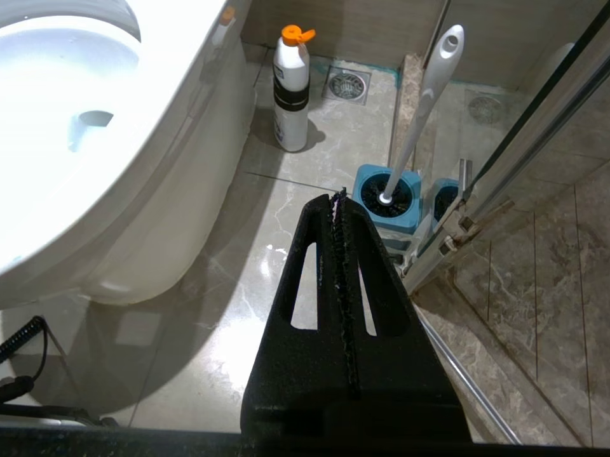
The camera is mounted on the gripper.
**How far back from the lens is the spot at column 83, row 201? Measure in inches. Tell me briefly.**
Roughly 12.7 in from the viewpoint.

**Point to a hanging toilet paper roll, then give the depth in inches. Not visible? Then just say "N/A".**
N/A

**Find any brush holder. Give the pixel, then the depth in inches. Not visible? Then just say "N/A".**
column 388, row 197, 22.4 in

**Estimate the camera's range to the orange cap. Measure in inches. Tell me briefly. Not visible? Then just say "N/A".**
About 23.2 in.

**Please verify whether the lens is less than 63 in from the spot at column 85, row 326. True or false?**
true

